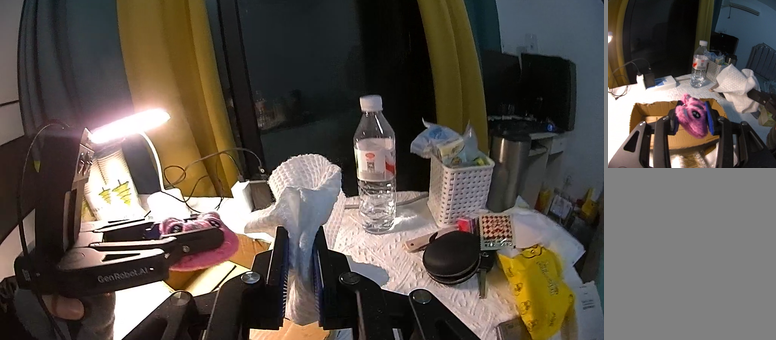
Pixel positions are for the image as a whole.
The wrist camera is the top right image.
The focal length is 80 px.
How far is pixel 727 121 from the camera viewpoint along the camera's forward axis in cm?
7.2

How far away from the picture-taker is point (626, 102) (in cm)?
24.2

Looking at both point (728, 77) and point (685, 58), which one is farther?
point (685, 58)

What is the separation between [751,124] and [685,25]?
1.00 metres

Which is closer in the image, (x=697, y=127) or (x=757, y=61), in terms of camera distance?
(x=697, y=127)

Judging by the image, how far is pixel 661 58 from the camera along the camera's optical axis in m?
0.73

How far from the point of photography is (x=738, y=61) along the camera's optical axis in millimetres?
1754

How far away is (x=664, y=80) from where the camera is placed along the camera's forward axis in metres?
0.37

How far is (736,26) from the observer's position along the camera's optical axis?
4.414 ft

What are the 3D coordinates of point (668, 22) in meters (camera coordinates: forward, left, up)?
(0.565, 0.230, 0.585)

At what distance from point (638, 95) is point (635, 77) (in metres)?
0.43

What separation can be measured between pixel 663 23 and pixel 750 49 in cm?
196.1

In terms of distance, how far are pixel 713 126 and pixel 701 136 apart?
1.09 inches

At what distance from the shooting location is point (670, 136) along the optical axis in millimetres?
187

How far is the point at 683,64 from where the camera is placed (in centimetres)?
97.2

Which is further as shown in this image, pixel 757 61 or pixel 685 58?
pixel 757 61

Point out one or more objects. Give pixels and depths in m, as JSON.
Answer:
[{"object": "open cardboard box", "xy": [641, 114], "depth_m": 0.209}, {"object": "cloth", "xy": [733, 84], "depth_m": 0.125}, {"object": "fuzzy pink plush toy", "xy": [693, 120], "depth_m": 0.081}]

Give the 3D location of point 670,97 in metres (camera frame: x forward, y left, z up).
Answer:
(0.319, 0.089, -0.057)
